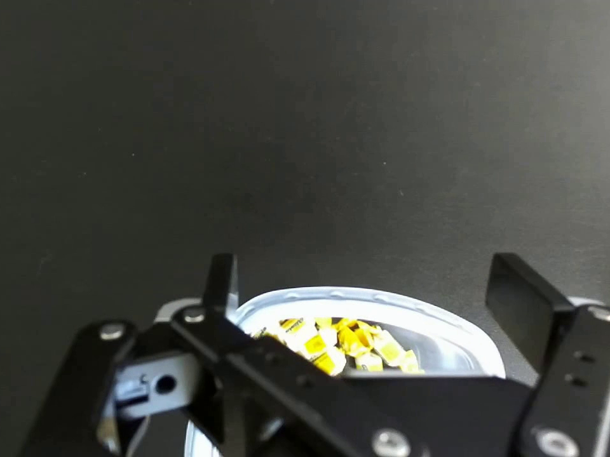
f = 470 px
the surface at (553,422) depth = 7 cm
front-most of the surface at (521,228), the surface at (225,381) = the surface at (225,381)
range to the surface at (303,46) = 28 cm
